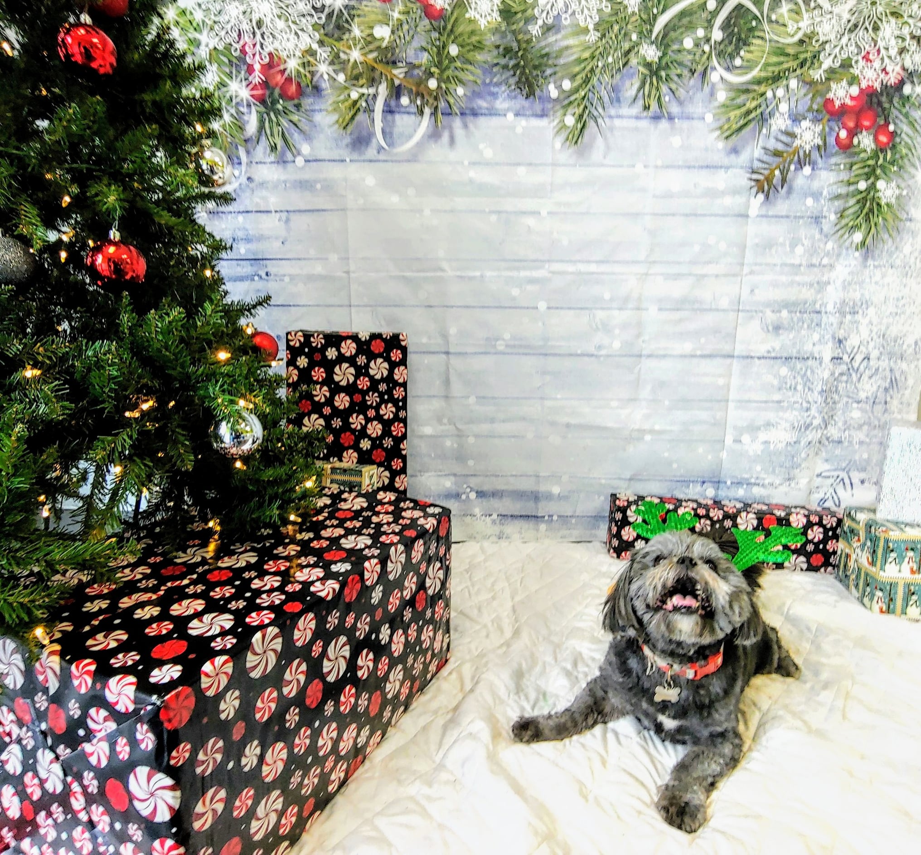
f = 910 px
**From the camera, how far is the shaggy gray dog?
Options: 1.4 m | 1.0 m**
1.4 m

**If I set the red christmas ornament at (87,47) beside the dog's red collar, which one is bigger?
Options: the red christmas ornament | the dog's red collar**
the dog's red collar

